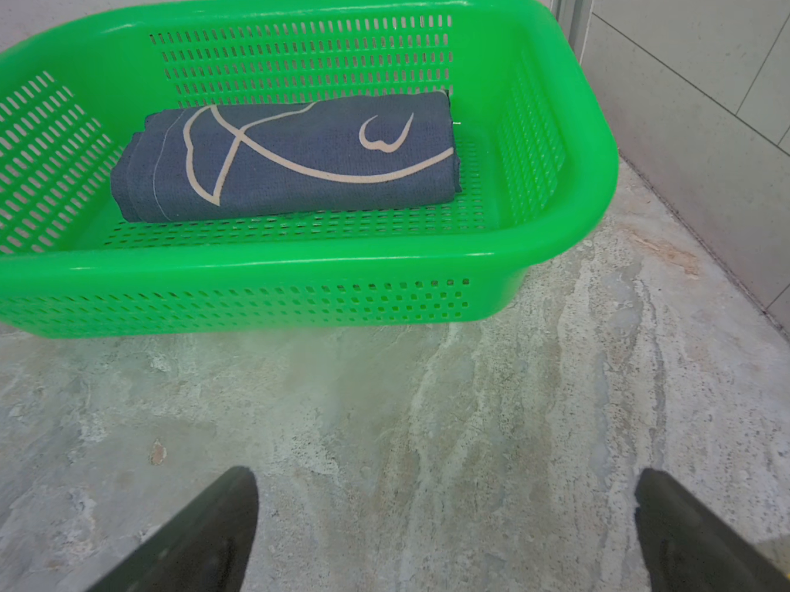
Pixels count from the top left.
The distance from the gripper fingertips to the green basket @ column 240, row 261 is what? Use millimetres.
It measures 115 millimetres.

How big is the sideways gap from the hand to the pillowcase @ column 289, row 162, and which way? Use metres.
Roughly 0.113 metres to the left for the pillowcase @ column 289, row 162.

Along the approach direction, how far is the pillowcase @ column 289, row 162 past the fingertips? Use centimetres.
About 21.0 centimetres along the axis.

